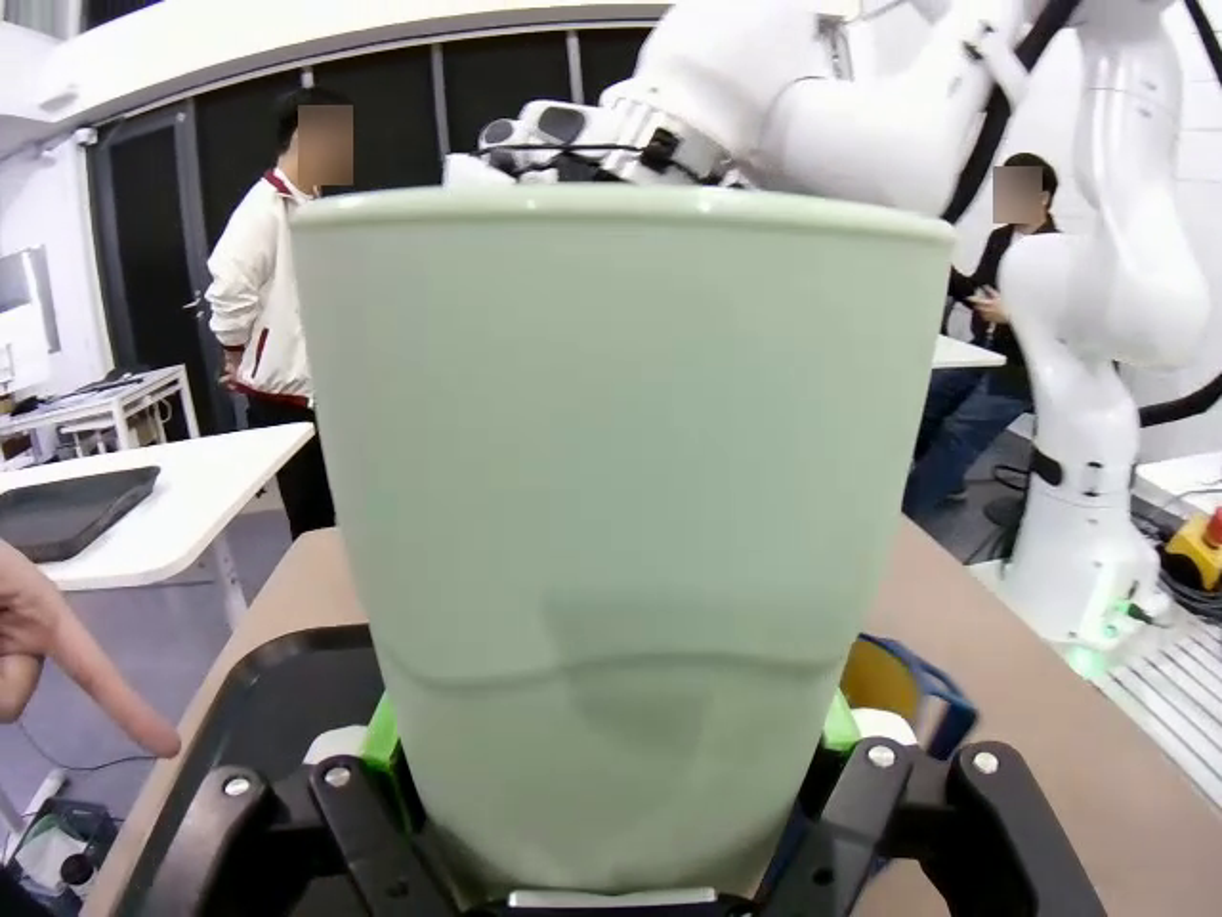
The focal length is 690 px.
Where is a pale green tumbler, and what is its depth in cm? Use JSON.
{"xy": [617, 409], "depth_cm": 6.4}
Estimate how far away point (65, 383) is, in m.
3.88
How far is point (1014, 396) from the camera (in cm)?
219.6
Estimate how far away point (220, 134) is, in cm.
385.9
